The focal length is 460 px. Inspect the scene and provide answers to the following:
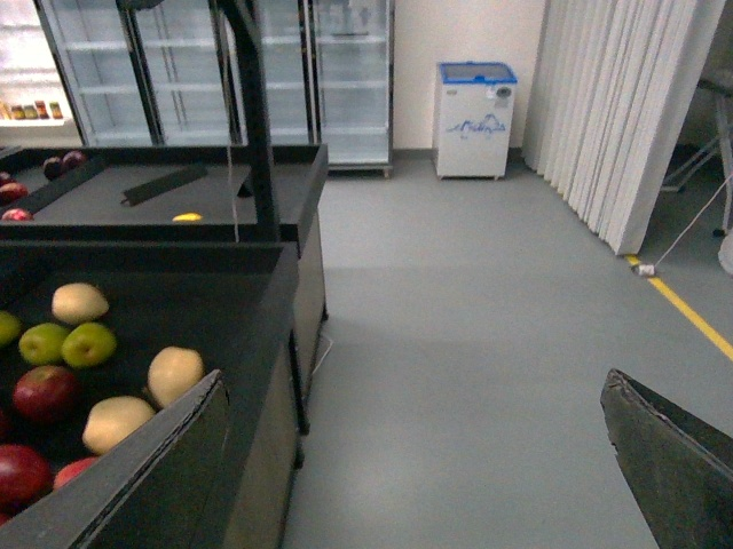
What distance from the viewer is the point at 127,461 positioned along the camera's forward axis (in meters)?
0.072

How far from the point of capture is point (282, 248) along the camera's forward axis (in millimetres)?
849

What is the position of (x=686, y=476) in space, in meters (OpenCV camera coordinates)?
(0.053, 0.033, 0.076)

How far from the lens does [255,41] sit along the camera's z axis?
772 mm

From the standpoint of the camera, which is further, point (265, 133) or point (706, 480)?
point (265, 133)

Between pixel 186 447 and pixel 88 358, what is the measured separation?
0.749 m

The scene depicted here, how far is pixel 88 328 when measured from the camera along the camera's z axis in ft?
2.376

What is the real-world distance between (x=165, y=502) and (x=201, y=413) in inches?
0.64

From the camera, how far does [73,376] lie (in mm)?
679

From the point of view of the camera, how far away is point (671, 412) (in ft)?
0.267

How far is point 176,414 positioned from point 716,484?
0.090 metres

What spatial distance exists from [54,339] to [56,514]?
81.2 cm

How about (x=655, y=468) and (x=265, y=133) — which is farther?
(x=265, y=133)

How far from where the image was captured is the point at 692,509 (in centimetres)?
7.5

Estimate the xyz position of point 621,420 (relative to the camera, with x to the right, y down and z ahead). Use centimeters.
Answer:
(5.2, 2.9, 9.3)

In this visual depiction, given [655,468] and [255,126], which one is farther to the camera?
[255,126]

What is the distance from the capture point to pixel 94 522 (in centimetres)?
6.4
